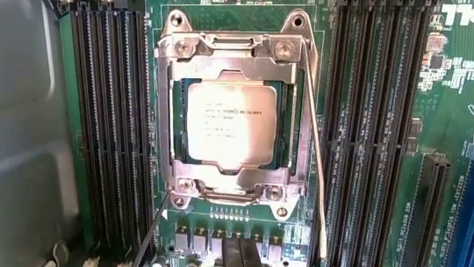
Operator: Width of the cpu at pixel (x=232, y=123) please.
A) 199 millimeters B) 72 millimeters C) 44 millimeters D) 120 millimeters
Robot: C
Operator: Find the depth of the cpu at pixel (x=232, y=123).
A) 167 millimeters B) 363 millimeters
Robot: A
